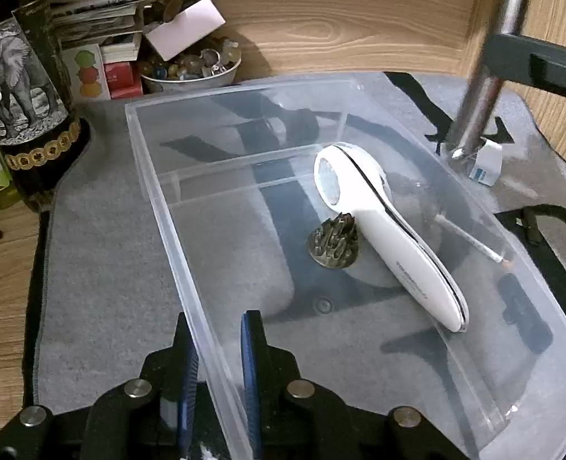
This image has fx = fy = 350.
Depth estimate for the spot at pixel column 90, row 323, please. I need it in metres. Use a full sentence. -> From where the picture was taken, the spot at pixel column 90, row 323 is about 0.171 m away.
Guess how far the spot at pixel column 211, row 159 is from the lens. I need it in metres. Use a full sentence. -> Relative to the camera, the spot at pixel column 211, row 159 sits at a depth of 0.228 m.
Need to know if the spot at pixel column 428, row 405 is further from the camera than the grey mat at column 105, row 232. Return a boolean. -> false
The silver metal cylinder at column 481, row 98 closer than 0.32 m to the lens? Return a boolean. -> true
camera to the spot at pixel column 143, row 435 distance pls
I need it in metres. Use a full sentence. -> The estimated depth of the spot at pixel column 143, row 435 from the camera is 0.061 m.
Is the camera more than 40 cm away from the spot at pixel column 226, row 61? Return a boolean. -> false
